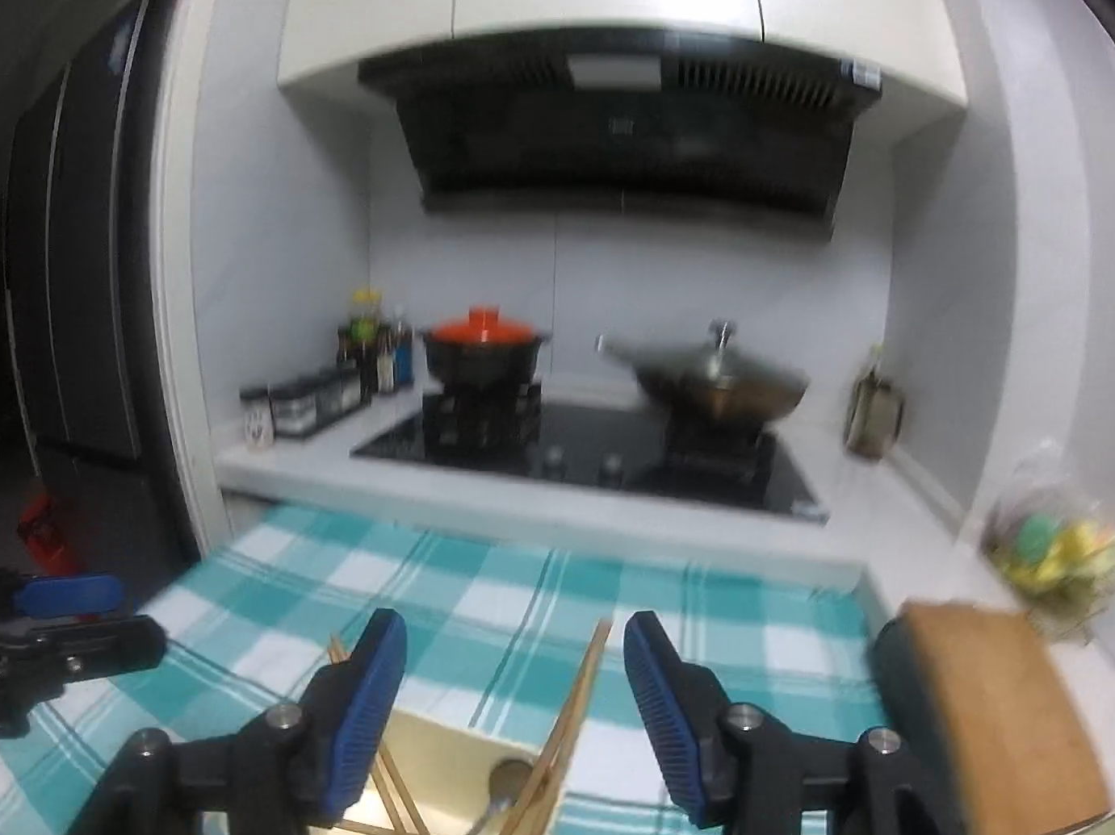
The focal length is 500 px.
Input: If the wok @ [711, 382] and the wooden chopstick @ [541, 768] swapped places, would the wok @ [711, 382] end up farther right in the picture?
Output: No.
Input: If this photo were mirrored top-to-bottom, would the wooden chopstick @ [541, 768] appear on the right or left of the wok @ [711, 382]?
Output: Left.
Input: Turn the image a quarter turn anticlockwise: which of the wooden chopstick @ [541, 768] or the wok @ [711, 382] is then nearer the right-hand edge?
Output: The wooden chopstick.
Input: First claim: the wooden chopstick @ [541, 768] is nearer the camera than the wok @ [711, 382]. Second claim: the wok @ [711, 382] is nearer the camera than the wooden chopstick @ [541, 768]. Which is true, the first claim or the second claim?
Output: The first claim.
